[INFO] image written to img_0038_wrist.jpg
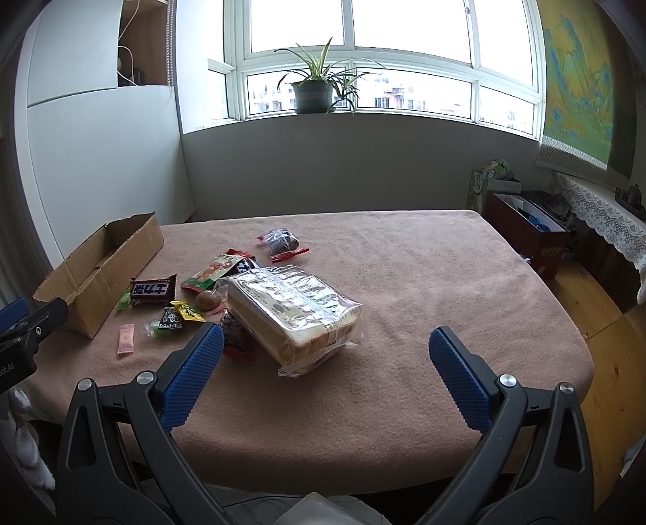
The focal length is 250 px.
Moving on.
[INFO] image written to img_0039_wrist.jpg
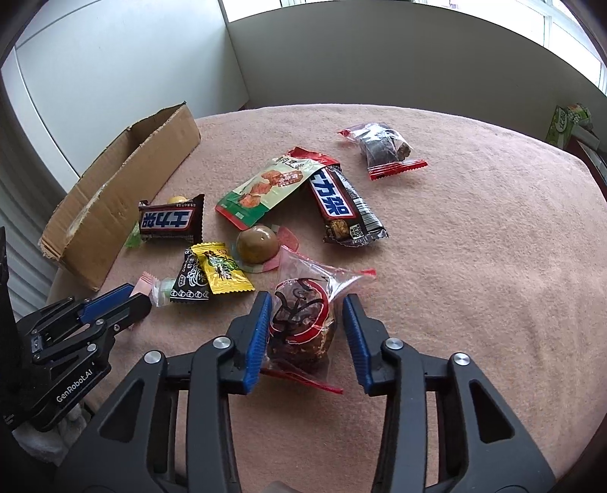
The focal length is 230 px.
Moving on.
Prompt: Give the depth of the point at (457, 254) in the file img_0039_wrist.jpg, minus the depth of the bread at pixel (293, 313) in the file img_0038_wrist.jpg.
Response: -0.049 m.

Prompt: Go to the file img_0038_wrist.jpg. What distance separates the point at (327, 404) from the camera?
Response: Around 0.167 m.

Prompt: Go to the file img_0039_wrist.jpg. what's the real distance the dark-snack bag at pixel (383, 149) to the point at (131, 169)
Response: Around 0.243 m.

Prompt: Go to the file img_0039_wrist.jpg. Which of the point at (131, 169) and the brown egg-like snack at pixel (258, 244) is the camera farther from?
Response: The point at (131, 169).

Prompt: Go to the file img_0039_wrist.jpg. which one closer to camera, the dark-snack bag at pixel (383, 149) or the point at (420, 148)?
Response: The dark-snack bag at pixel (383, 149).

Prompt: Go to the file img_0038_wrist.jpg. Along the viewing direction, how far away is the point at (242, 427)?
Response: Around 0.148 m.

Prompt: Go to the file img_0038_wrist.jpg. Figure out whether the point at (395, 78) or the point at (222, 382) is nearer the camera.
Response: The point at (222, 382).

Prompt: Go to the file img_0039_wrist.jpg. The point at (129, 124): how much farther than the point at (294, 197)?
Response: Around 0.149 m.

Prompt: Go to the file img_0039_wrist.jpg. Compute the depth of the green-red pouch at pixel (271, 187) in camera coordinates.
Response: Around 0.166 m.

